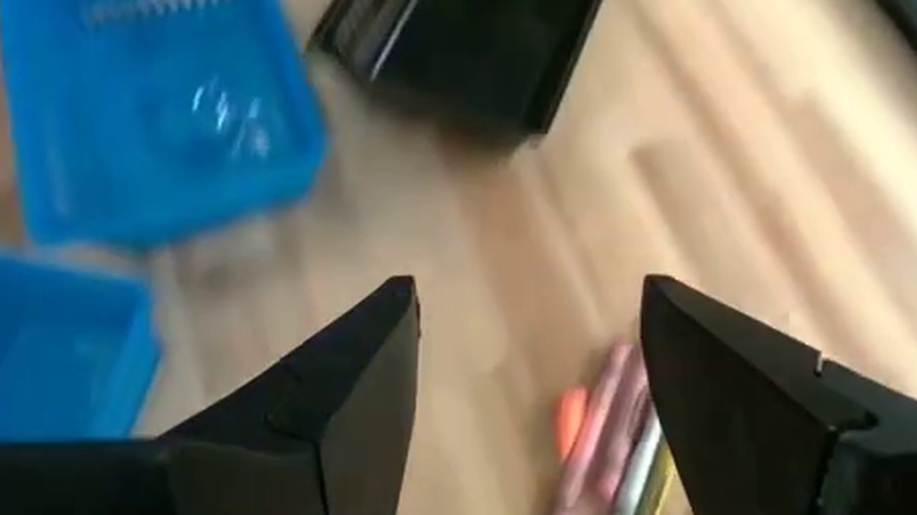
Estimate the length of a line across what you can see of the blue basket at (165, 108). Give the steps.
Physical size ≈ 11.5 cm
Edges: (11, 112), (295, 45)
Size in the image = √((295 − 11)² + (112 − 45)²) = 292 px
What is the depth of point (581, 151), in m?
0.337
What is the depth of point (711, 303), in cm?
9.2
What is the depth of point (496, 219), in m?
0.319
